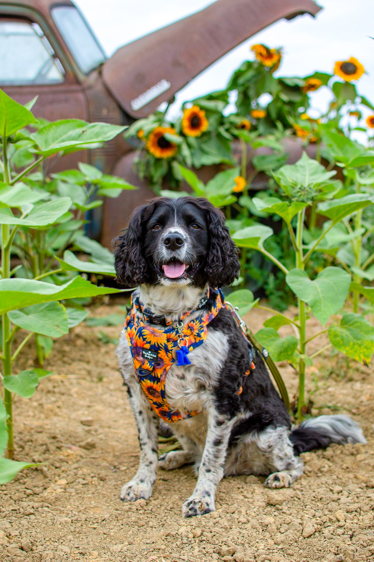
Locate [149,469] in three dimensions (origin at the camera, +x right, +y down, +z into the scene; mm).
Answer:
(-188, 945, 2521)

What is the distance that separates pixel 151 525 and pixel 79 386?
6.00 feet

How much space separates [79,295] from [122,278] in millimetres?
858

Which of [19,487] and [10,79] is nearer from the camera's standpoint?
[19,487]

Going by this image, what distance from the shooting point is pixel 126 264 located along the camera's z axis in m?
2.40

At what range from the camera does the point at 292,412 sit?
10.7ft

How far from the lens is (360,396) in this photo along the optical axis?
352cm

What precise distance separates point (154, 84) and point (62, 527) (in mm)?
4447

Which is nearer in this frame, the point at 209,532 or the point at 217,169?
the point at 209,532

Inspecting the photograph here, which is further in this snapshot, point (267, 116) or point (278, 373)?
point (267, 116)

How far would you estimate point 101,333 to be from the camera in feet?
15.4

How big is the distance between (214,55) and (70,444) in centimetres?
428

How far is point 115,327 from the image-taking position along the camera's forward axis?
16.9 feet

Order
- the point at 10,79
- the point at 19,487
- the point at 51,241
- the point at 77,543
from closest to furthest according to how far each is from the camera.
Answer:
1. the point at 77,543
2. the point at 19,487
3. the point at 51,241
4. the point at 10,79

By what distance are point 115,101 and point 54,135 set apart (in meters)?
3.06

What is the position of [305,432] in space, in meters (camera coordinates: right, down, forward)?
(0.67, 0.86, 2.85)

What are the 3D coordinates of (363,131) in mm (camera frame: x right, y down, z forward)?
(1705, -1452, 4863)

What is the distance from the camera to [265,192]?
534 cm

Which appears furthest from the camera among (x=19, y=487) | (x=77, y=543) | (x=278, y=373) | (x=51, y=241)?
(x=51, y=241)

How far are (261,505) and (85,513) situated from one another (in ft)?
2.65

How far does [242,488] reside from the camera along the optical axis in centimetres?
258

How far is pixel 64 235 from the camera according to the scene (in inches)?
154

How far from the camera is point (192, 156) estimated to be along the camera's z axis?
527 cm
